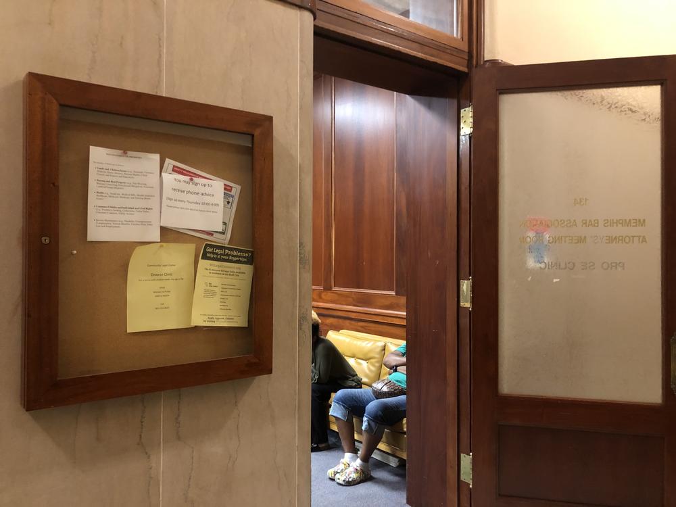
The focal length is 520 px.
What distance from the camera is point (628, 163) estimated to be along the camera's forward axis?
74.5 inches

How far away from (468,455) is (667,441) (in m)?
0.72

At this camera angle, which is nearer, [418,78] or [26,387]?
[26,387]

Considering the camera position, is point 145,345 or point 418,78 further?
point 418,78

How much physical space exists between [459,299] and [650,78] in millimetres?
1073

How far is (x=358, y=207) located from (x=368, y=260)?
1.61 ft

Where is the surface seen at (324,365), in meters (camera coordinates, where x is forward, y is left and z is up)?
(3.79, 0.10, -0.81)

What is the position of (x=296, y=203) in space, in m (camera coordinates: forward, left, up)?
(1.38, 0.11, 0.13)

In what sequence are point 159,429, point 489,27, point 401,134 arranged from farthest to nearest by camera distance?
1. point 401,134
2. point 489,27
3. point 159,429

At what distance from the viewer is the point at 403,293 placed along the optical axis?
4.22 metres

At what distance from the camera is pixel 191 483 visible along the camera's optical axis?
1202mm

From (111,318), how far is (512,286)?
4.68 ft

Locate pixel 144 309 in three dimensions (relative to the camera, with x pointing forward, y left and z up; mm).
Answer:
(1118, 414, -119)

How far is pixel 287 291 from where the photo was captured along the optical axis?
1.37 meters

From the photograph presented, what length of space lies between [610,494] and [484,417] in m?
0.52

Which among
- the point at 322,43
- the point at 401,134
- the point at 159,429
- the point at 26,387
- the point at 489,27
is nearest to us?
the point at 26,387

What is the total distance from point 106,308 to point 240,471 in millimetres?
519

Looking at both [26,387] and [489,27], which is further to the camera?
[489,27]

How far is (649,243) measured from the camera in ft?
6.15

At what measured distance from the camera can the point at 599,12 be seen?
2.41m

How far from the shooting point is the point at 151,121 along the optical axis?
113 cm

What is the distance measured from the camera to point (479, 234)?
1.96 meters

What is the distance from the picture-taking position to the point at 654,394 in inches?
73.4
